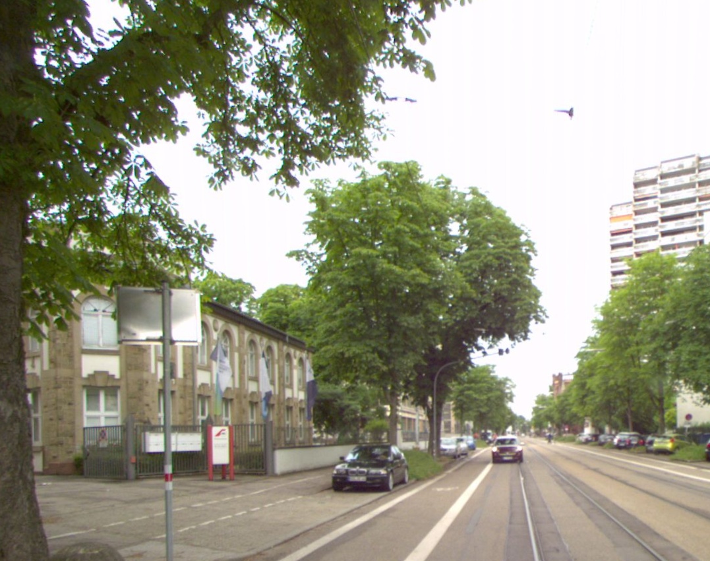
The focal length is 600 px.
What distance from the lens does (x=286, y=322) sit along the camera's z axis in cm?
5422

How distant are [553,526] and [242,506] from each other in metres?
8.01

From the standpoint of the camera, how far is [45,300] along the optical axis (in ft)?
22.1

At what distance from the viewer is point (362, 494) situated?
17.5 meters

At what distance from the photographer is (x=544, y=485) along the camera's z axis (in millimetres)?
17621

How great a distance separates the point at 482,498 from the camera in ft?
47.4

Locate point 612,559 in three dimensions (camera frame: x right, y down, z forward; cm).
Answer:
(324, 347, 672)

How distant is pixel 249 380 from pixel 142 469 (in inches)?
530

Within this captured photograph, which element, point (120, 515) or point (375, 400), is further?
point (375, 400)

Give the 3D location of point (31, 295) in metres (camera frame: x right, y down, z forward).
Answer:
(-3.00, 0.25, 7.02)

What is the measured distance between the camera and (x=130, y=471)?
21.5m

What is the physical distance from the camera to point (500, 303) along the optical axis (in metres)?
34.6

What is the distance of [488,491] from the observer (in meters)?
16.1

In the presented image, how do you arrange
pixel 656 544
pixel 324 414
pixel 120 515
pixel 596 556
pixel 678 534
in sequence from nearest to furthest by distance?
pixel 596 556
pixel 656 544
pixel 678 534
pixel 120 515
pixel 324 414

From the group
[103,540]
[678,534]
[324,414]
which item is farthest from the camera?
[324,414]

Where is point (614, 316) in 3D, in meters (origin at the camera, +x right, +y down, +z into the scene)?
(19.74, 2.13, 43.83)

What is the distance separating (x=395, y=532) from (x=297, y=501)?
19.7 feet

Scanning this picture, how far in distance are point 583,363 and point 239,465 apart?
54739 millimetres

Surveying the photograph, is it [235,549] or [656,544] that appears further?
[235,549]

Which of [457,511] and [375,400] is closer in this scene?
[457,511]

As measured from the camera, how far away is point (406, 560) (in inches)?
299

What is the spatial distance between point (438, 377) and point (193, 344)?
2617 cm

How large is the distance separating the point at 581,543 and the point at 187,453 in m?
18.2
